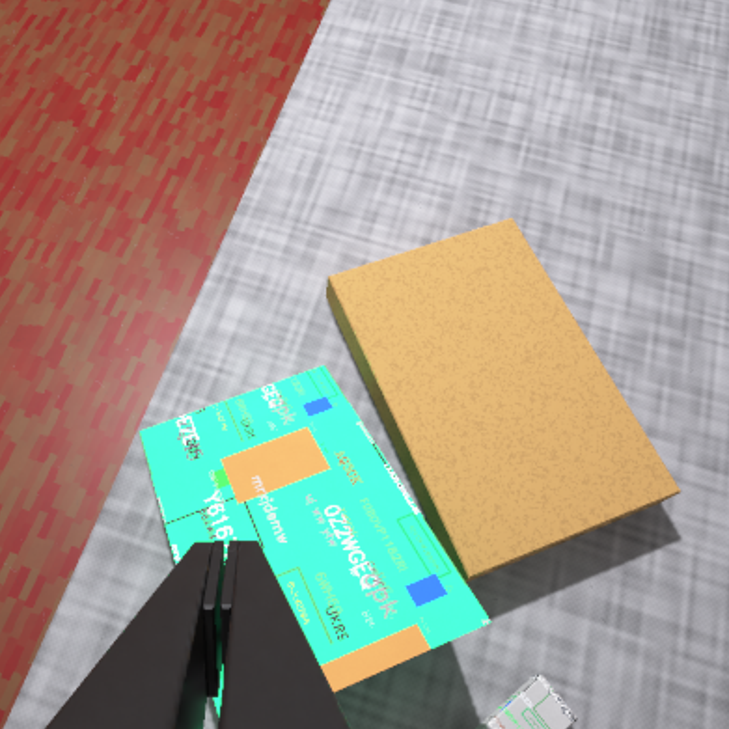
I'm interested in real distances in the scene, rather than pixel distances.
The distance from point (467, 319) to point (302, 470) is 11.6 cm.
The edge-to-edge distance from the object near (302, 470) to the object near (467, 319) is 1.4 cm.
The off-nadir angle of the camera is 26 degrees.
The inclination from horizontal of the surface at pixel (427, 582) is 26 degrees.
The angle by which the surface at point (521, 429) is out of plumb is 90 degrees.
